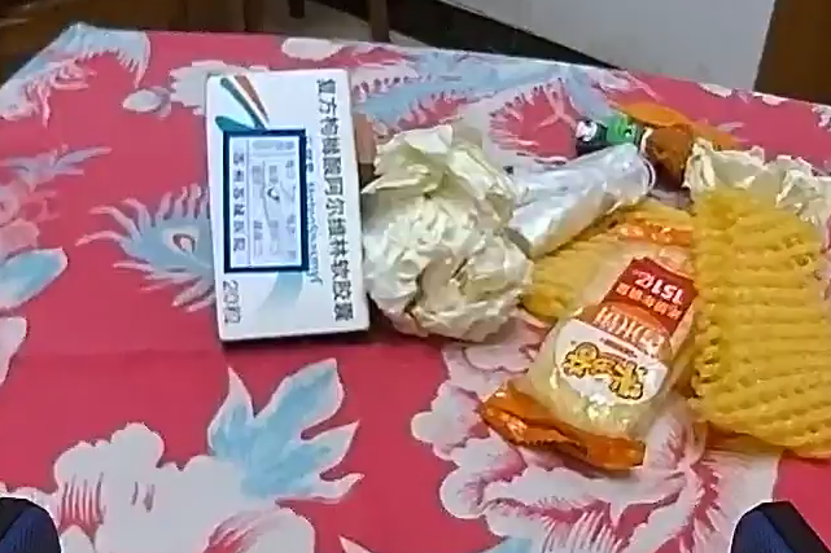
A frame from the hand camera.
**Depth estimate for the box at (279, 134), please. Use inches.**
about 10.4 in

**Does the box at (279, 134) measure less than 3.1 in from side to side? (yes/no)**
yes

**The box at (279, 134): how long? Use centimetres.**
about 9.0 cm

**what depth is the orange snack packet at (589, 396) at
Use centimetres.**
about 23.2 cm

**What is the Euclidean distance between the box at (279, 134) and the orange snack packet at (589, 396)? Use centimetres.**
about 13.2 cm

